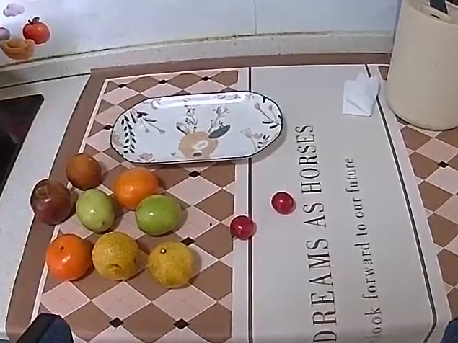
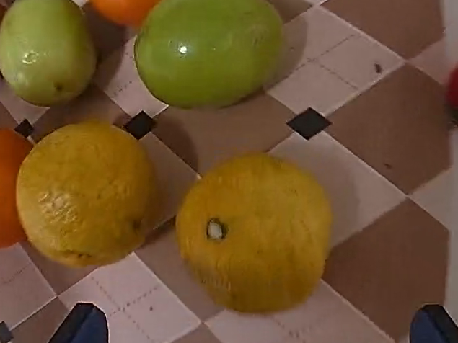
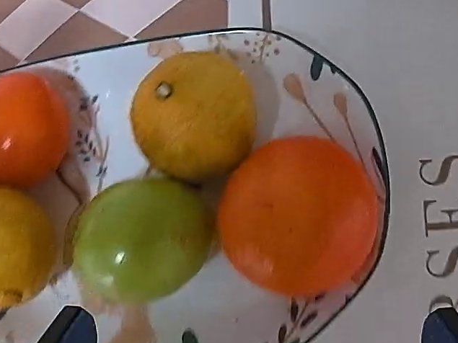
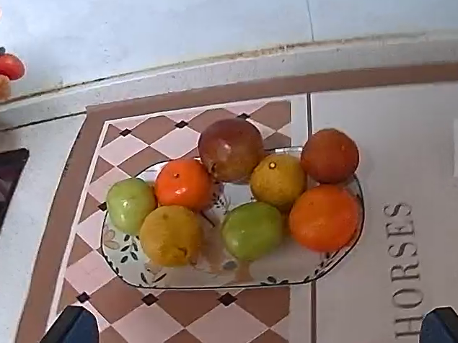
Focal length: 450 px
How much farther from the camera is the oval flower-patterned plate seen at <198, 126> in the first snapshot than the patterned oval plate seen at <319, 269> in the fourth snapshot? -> 0.331 metres.
